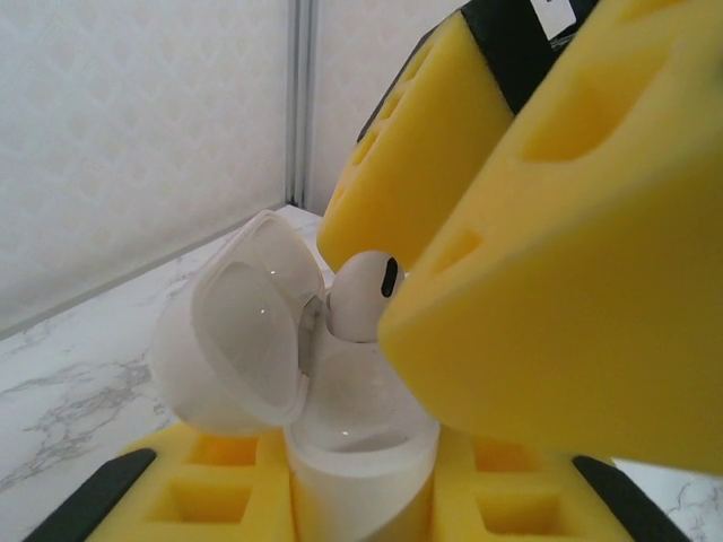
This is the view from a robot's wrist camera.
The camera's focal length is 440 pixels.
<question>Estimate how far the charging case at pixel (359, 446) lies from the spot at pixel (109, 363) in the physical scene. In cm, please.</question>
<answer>47.5 centimetres</answer>
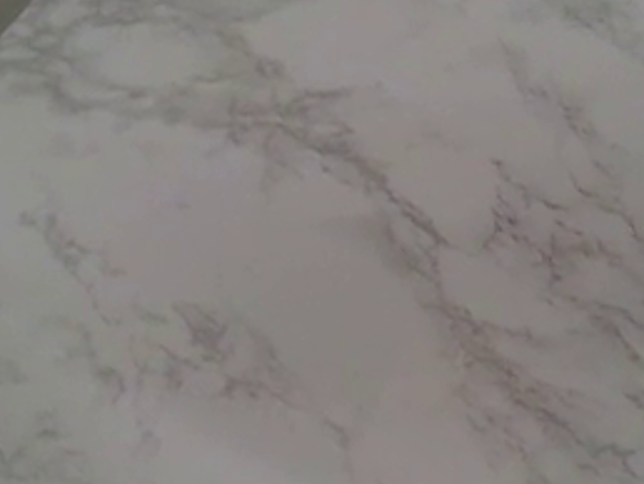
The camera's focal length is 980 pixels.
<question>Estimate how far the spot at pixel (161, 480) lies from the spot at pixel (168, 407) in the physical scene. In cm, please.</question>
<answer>3.8 centimetres</answer>
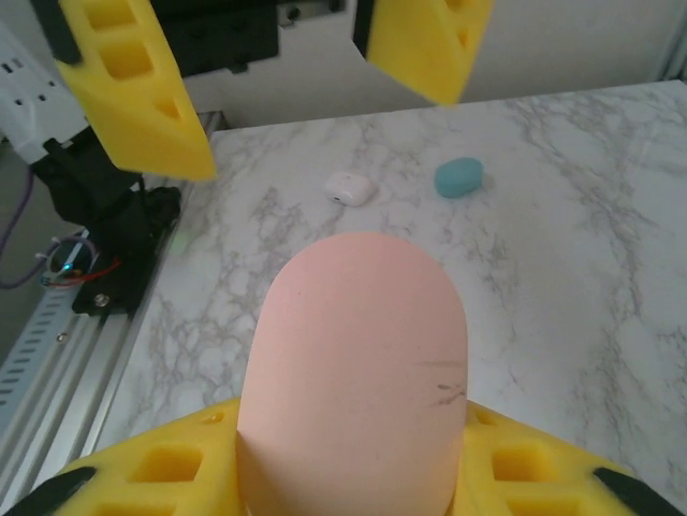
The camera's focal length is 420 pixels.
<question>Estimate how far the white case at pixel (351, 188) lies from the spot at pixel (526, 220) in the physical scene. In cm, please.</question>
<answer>20.1 centimetres</answer>
